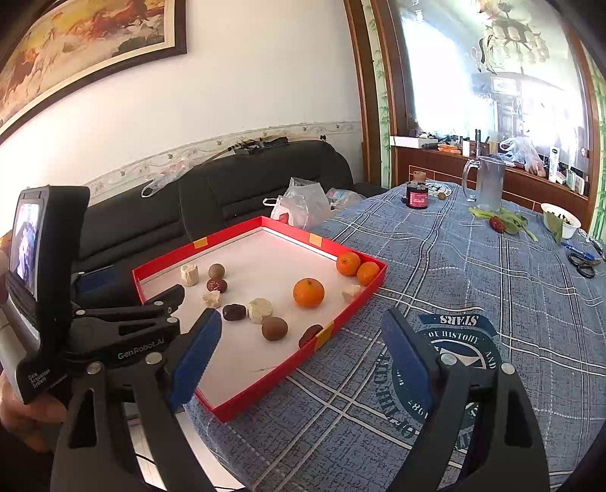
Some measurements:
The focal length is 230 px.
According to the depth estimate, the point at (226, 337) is 22.5 cm from the camera.
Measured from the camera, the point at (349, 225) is 45.7 cm away.
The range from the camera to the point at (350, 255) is 30.6 cm.
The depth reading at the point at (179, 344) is 7.7 cm.
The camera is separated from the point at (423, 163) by 111.6 cm.
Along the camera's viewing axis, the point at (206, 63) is 95.5 cm out.
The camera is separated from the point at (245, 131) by 126.3 cm.
